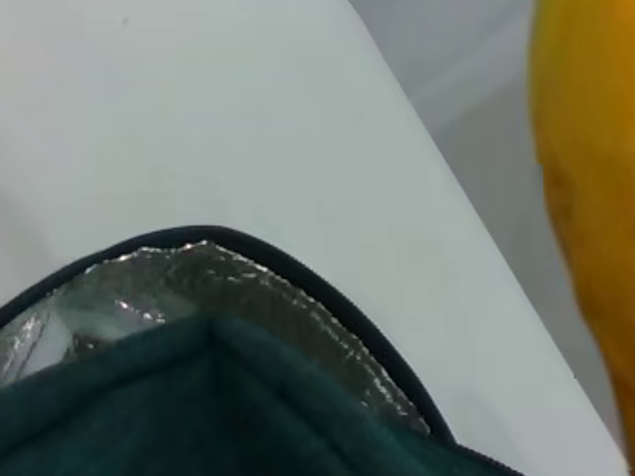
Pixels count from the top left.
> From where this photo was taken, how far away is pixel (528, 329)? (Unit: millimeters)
It's roughly 834mm from the lens.
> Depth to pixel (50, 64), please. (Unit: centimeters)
About 51.6cm.
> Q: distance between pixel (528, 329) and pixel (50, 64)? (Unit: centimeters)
Approximately 44.0cm.
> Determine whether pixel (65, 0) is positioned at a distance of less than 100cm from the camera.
yep
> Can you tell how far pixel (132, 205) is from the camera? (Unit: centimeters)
51.0cm or so.
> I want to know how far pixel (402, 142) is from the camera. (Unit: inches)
Its depth is about 32.5in.
